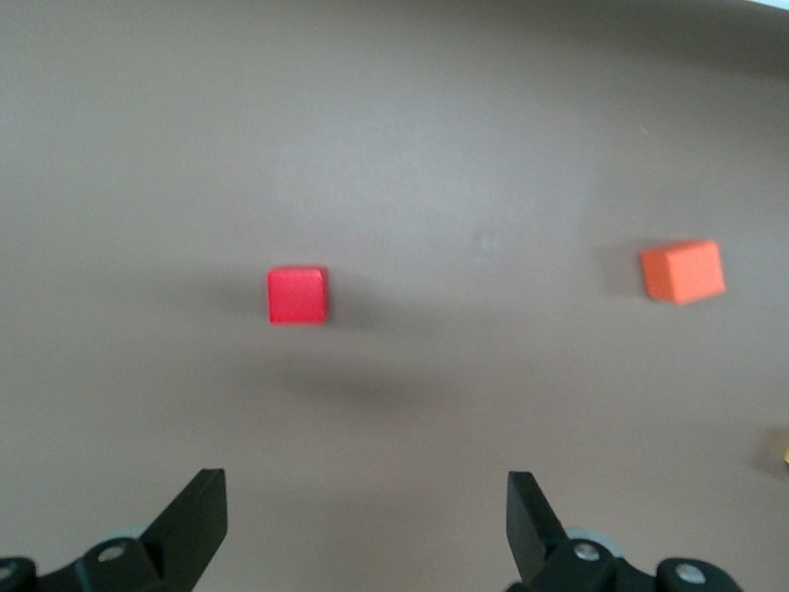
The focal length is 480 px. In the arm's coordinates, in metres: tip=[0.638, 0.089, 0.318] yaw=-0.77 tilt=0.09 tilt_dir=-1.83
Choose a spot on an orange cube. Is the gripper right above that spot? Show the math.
Orange cube: at (682, 270)
Spot straight below the gripper: (373, 309)
Offset right in the image ~ 0.291 m
Offset up in the image ~ 0.037 m
Image right, in the arm's axes = (cos(yaw), sin(yaw)) = (cos(-0.77), sin(-0.77)) = (0.718, -0.696)
Image up, in the arm's axes = (-sin(yaw), cos(yaw)) = (0.696, 0.718)
Move = offset right * image right + offset up * image up = 0.291 * (0.718, -0.696) + 0.037 * (0.696, 0.718) = (0.235, -0.176) m
New position = tip + move = (0.638, 0.089) + (0.235, -0.176) = (0.873, -0.087) m
Distance to move = sqrt(0.235**2 + (-0.176)**2) = 0.294 m
Lined up (within 0.02 m)? 0.294 >= 0.02, so no
